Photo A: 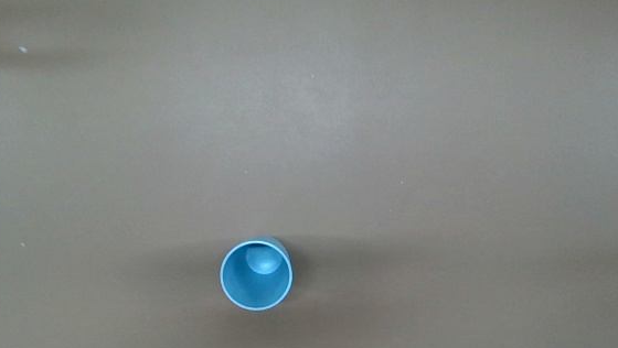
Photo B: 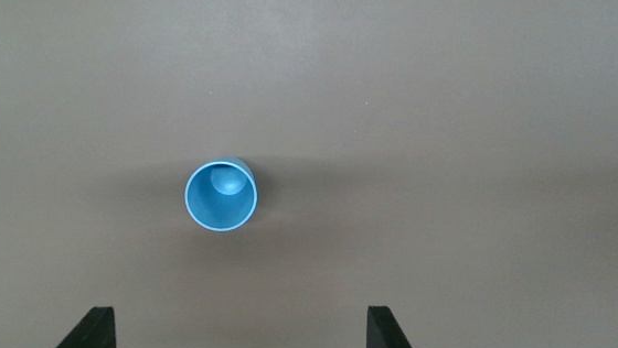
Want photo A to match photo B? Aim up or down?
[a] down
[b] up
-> [a]
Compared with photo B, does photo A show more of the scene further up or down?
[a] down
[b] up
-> [b]
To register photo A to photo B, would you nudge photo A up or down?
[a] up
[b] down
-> [a]
